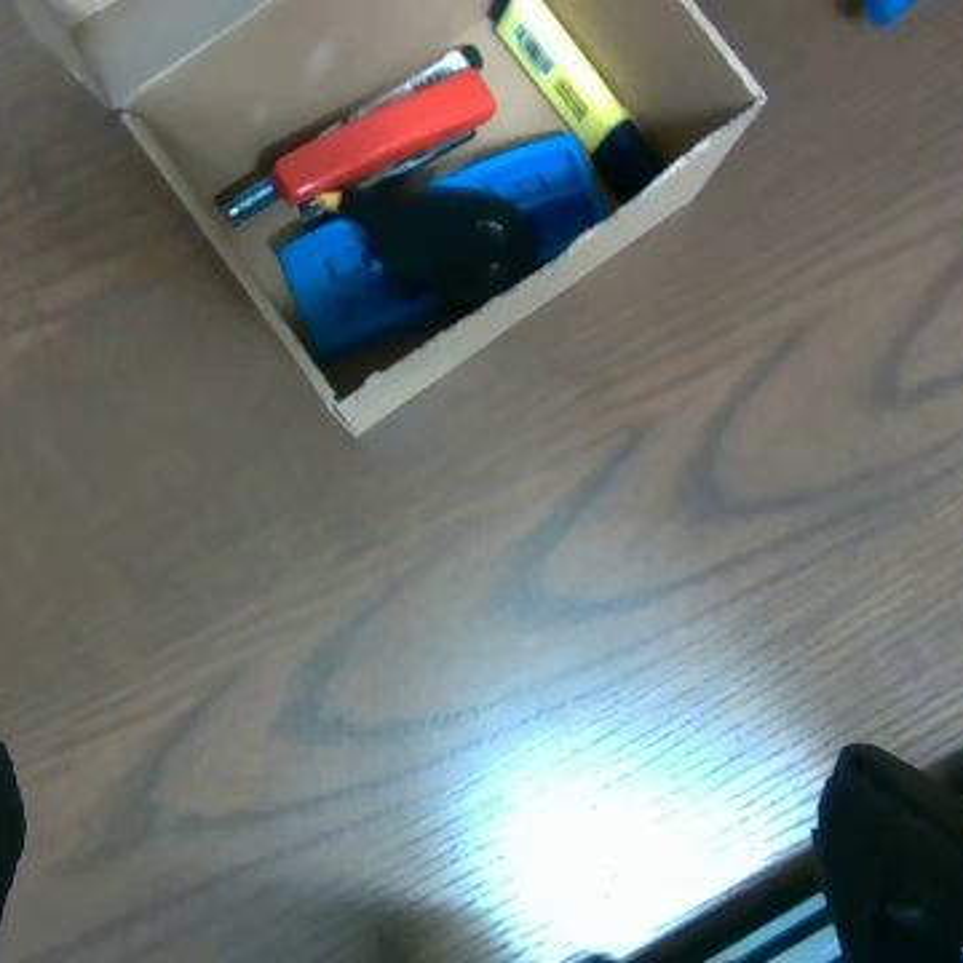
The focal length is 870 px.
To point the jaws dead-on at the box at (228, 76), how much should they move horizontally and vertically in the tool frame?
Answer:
Shift 7.0 cm to the left and 6.6 cm up.
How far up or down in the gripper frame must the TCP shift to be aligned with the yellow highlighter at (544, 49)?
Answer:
Shift 7.6 cm up.
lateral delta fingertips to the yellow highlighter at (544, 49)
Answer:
Probably 6.1 cm to the right.
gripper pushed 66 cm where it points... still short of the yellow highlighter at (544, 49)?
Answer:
no
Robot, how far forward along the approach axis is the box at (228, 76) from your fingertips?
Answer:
Approximately 29.7 cm.
